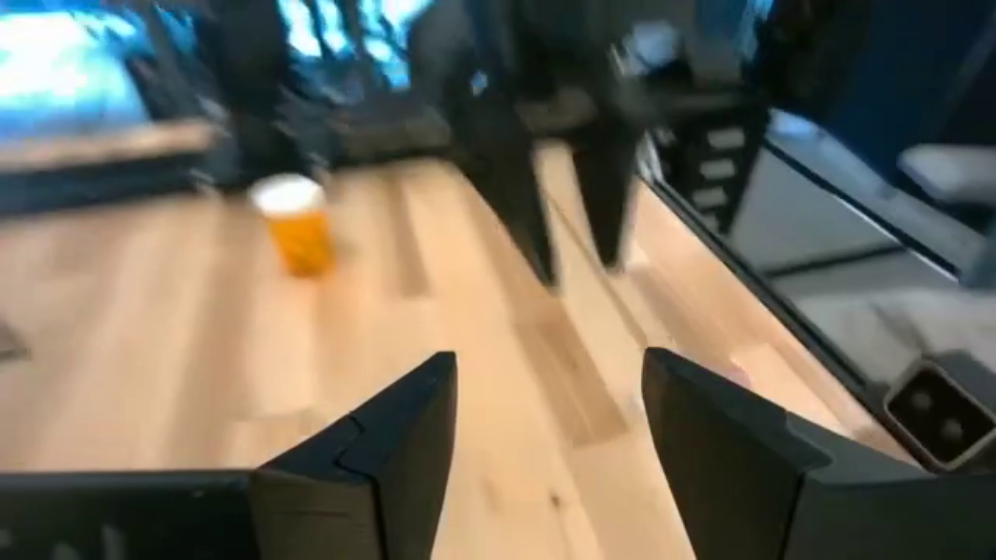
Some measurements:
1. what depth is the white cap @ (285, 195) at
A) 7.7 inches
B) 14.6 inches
B)
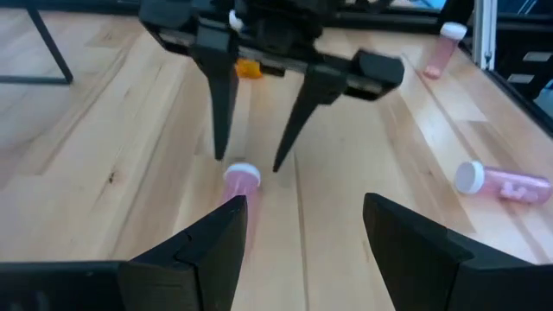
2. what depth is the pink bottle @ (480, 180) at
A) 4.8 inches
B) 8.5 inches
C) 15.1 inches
B)
